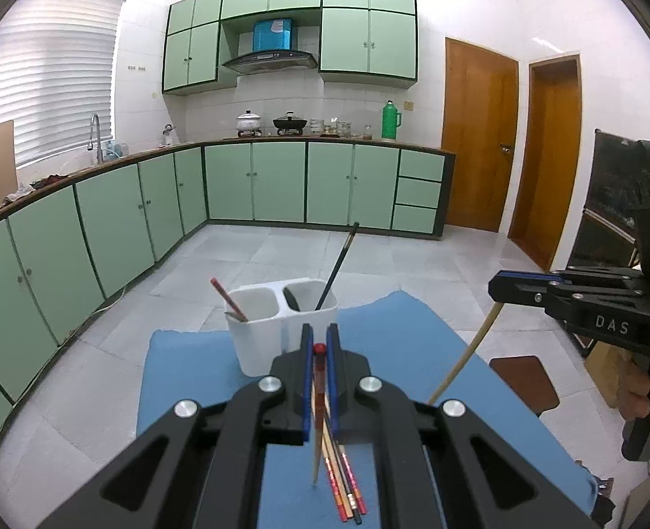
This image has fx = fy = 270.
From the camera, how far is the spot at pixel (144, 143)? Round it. roughly 74 inches
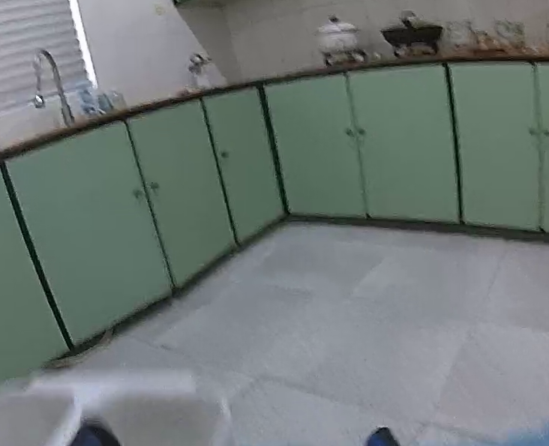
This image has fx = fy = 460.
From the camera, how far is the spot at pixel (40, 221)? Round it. roughly 54 inches
